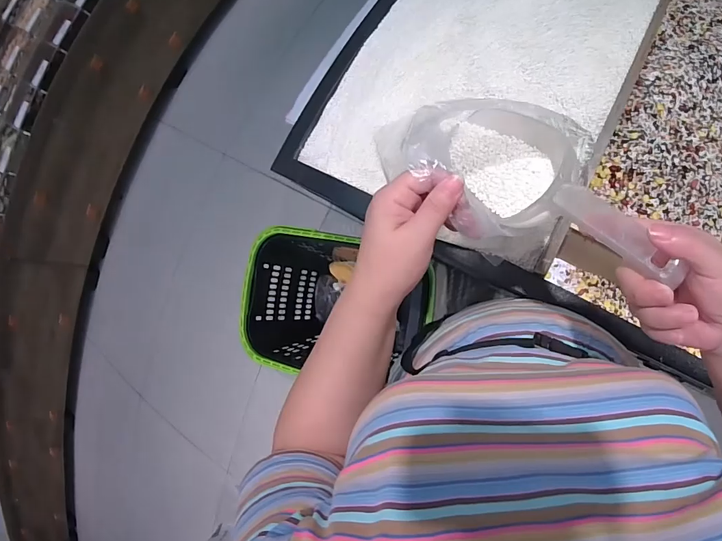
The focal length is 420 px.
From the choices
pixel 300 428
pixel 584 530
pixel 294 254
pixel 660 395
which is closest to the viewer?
pixel 584 530

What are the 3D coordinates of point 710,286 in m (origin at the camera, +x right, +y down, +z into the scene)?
(0.205, 0.009, 0.187)

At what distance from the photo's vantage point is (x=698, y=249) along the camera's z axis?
0.186 meters

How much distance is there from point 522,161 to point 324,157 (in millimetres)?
310

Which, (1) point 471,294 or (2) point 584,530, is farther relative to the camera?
(1) point 471,294

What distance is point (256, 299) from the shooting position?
116.4cm

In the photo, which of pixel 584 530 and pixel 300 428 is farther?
pixel 300 428

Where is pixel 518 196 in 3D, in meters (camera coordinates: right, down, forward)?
(0.138, -0.067, 0.353)

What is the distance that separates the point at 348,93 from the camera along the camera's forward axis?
0.583 metres

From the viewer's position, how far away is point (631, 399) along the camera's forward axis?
223 millimetres

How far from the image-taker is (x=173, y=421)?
5.589 feet

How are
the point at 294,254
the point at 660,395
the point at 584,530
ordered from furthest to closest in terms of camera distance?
the point at 294,254
the point at 660,395
the point at 584,530

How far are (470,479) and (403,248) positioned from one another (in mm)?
161

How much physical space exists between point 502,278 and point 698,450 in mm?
345

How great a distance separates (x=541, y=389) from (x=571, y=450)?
0.051 meters

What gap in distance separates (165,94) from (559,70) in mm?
1761

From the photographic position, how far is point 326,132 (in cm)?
59.6

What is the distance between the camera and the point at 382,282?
306 millimetres

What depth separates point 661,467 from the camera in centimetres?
17.6

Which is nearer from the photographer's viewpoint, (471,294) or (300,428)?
(300,428)

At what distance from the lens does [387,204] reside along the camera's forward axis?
0.302 metres

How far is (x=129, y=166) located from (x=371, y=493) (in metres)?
2.011

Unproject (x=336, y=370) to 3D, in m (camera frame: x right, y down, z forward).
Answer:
(-0.021, 0.079, 0.332)
